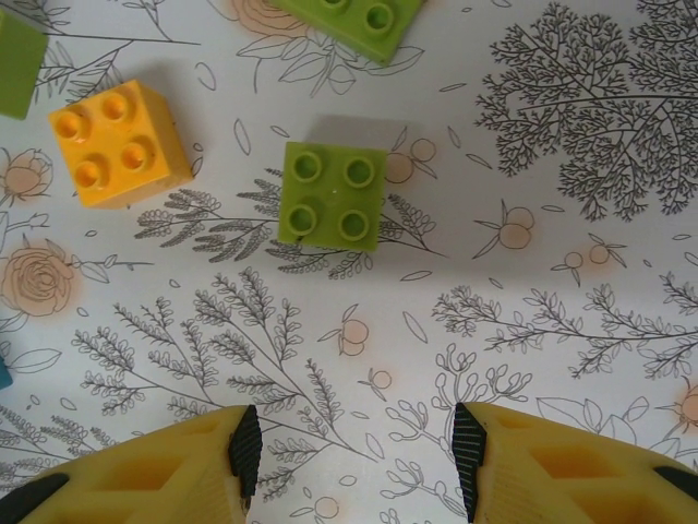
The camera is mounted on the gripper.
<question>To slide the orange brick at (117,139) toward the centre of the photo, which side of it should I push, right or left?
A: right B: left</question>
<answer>B</answer>
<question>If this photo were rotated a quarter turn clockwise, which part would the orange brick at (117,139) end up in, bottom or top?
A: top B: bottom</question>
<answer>A</answer>
